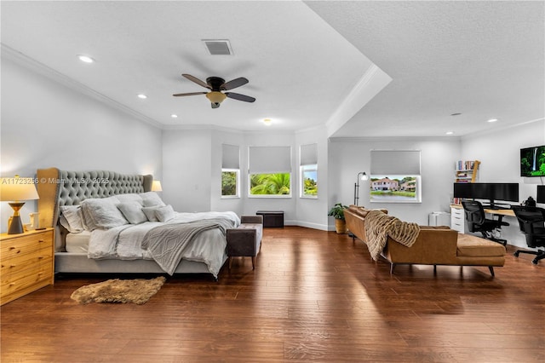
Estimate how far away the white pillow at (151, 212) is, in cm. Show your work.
Edges: (142, 207), (158, 207)
Actual size ≈ 26.8 cm
Apparent size = 158 − 142 = 16 px
Focal length ≈ 260 px
Distance from the camera = focal length × actual size / apparent size = 260 × 26.8 / 16 = 435.5 cm
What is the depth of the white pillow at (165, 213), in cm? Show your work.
Edges: (154, 212), (174, 212)
Actual size ≈ 33.3 cm
Apparent size = 174 − 154 = 20 px
Distance from the camera = focal length × actual size / apparent size = 260 × 33.3 / 20 = 432.9 cm
